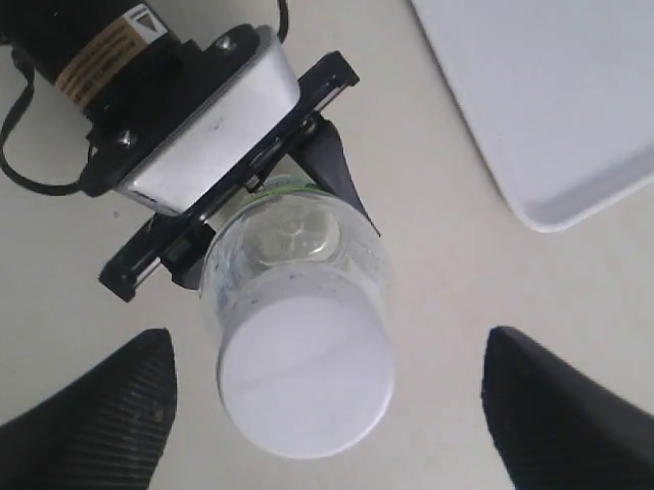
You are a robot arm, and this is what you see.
distance camera the surface at 545,146 Depth: 37.8 cm.
Is the surface at 169,174 set back farther from the camera than the surface at 640,285? No.
How much distance lies between the surface at 545,146 and the surface at 564,346, point to point? Around 15.1 cm.
Give the 3D distance separating the surface at 322,227 and the surface at 26,203. roughly 24.3 cm
Report the depth value at the surface at 18,258. 32.2 cm, roughly.
How far is the surface at 322,227 from where the picture was taken? Somewhere near 16.9 cm.
